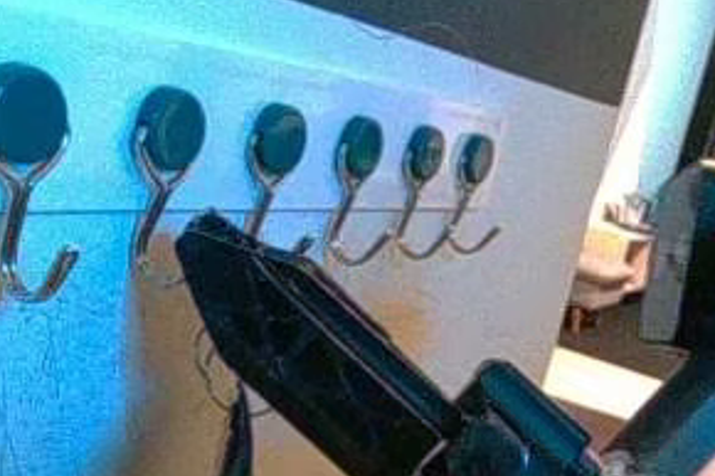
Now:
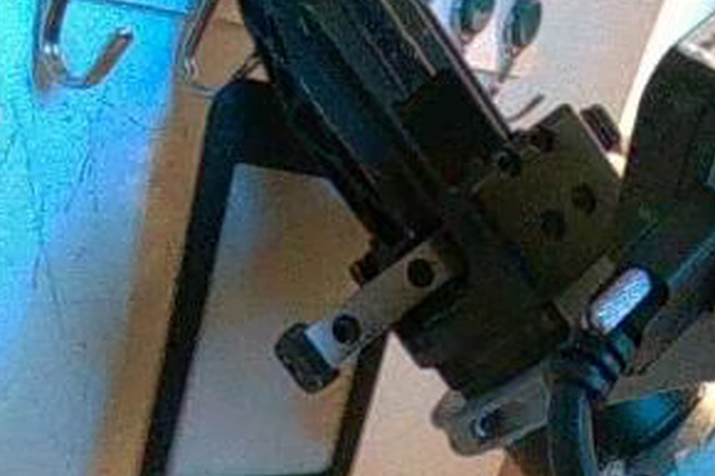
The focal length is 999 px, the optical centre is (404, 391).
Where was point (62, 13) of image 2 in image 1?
[16, 235]
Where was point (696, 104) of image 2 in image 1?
moved
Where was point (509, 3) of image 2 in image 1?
[459, 146]
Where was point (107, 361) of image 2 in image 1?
out of view
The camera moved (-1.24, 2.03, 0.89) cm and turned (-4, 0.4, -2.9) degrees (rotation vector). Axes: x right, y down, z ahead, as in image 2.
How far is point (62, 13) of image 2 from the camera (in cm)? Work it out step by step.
Same point in image 1: (16, 235)
Lens distortion: small
Corrected for the turn = (16, 235) rotated by (4, -0.4, 2.9) degrees = (13, 142)
Shift in y = 142 − 13 = 129 px
Pixels from centre = 142 − 391 = -249 px
Depth = (focal length × move down − pixels from centre × move ahead) ÷ shift = (999 × 2.03 − (-249) × 0.89) ÷ 129 = (2027.97 − (-221.61)) ÷ 129 = 2249.58 ÷ 129 = 17.4 cm
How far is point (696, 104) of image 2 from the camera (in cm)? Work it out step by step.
Same point in image 1: it moved, so can't triangulate
Depth ≈ 13.6 cm
